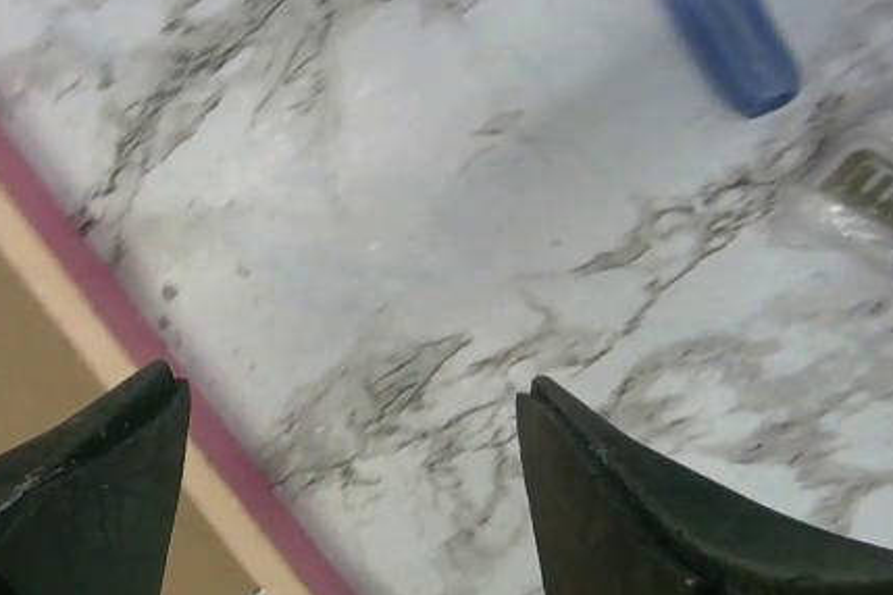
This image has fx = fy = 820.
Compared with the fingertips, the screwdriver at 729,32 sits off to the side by 9 cm to the right.
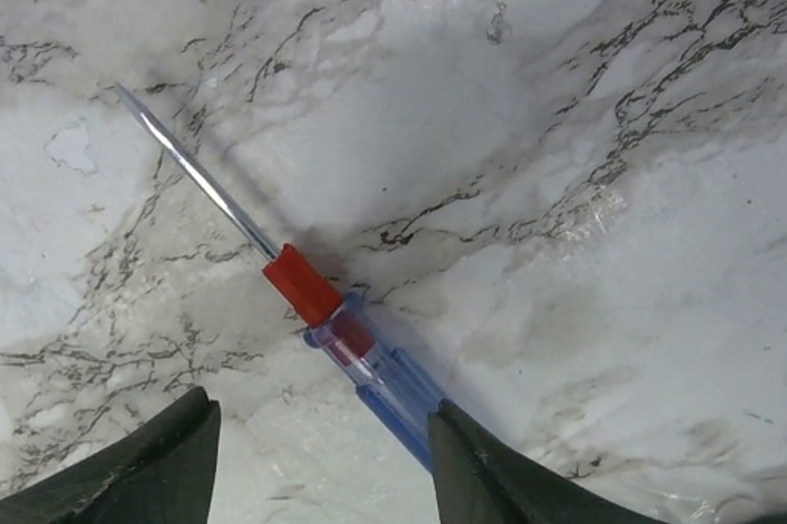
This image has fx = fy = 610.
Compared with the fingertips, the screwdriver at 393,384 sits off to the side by 2 cm to the right.
